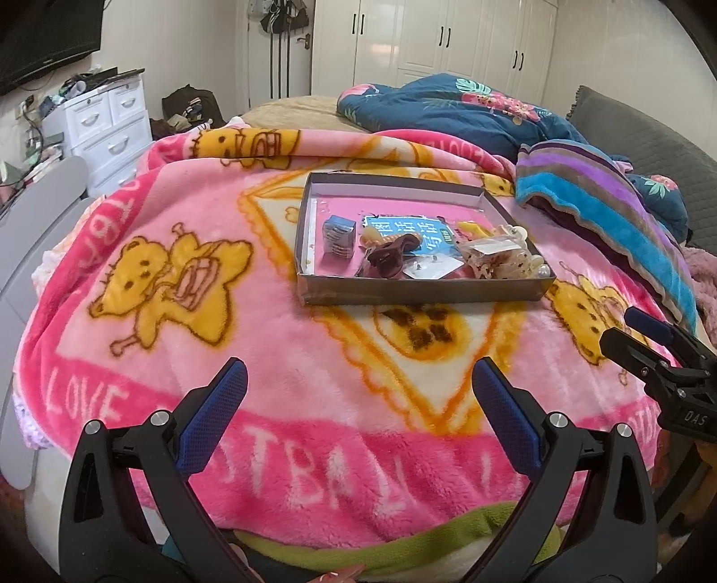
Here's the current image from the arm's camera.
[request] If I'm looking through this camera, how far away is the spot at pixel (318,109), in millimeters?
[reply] approximately 1043 millimeters
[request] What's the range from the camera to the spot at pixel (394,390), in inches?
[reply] approximately 8.2 inches
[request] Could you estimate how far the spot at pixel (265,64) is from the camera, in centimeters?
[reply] approximately 230.3 centimeters
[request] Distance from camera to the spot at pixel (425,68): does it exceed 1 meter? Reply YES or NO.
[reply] YES
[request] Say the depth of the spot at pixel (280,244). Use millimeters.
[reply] approximately 327 millimeters
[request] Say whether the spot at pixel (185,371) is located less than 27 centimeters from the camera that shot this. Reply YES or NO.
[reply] YES
